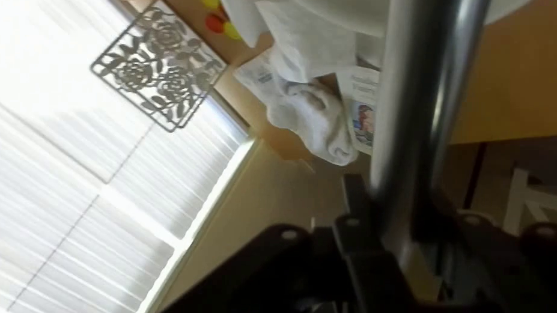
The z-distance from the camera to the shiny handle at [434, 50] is 98 mm.
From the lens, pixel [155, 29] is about 734 mm away.
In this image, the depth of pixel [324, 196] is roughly 1040 mm.
